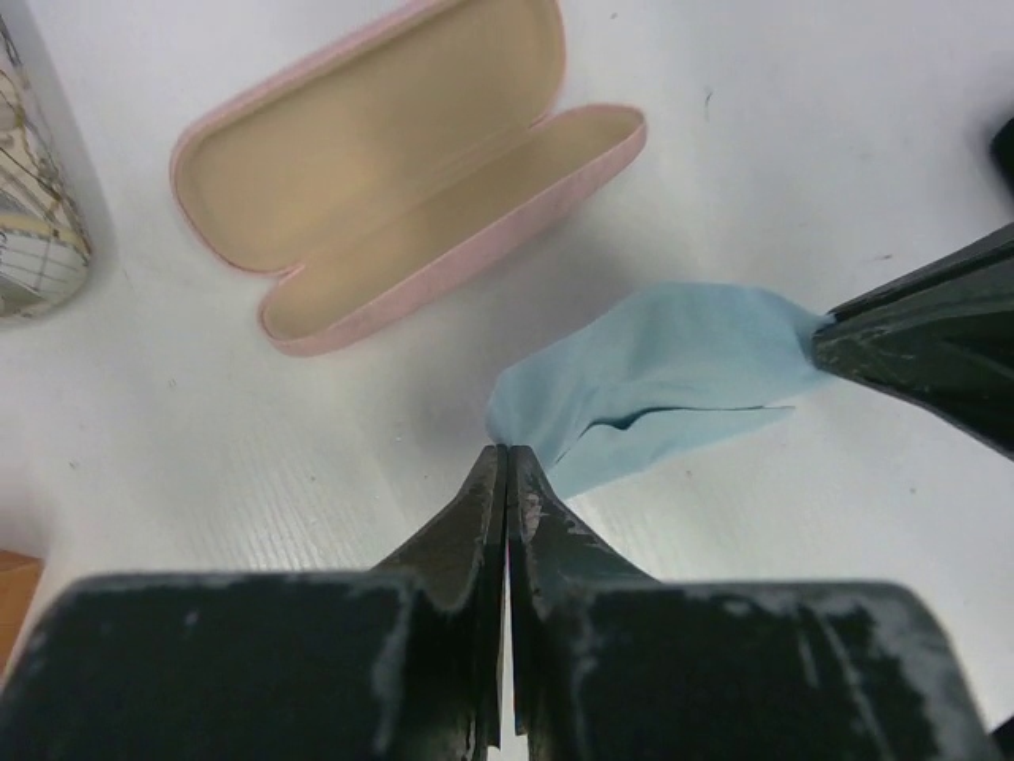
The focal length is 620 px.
[request] depth of the pink case at <385, 167>
[A] 36 centimeters
[B] 17 centimeters
[C] 11 centimeters
[D] 24 centimeters
[reply] D
[request] In the real world, how long is the light-blue cloth at <685, 365>?
[A] 4 centimeters
[B] 14 centimeters
[C] 6 centimeters
[D] 9 centimeters
[reply] D
